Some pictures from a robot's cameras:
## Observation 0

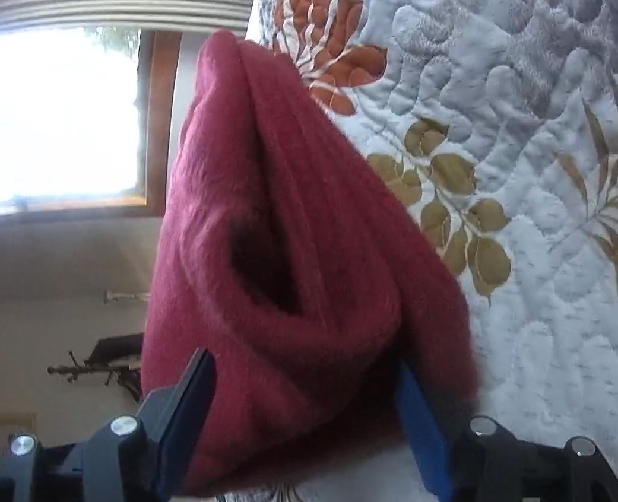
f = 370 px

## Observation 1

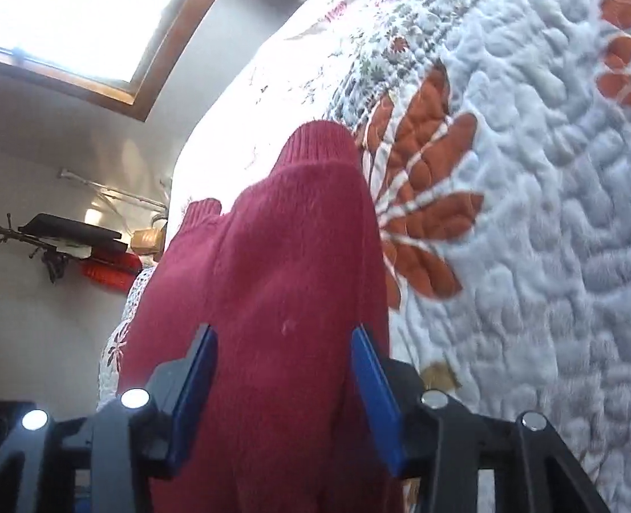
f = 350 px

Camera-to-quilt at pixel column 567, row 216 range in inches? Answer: About 5.1 in
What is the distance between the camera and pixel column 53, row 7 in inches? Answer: About 48.5 in
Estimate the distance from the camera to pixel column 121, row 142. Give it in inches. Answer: About 91.7 in
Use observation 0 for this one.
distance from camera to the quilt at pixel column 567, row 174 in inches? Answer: About 4.7 in
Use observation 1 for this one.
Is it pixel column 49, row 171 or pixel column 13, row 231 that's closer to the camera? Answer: Pixel column 13, row 231
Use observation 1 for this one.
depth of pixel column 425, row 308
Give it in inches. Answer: About 7.6 in
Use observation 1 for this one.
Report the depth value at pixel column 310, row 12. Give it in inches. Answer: About 32.5 in
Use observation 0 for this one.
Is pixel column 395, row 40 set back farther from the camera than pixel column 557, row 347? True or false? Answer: True
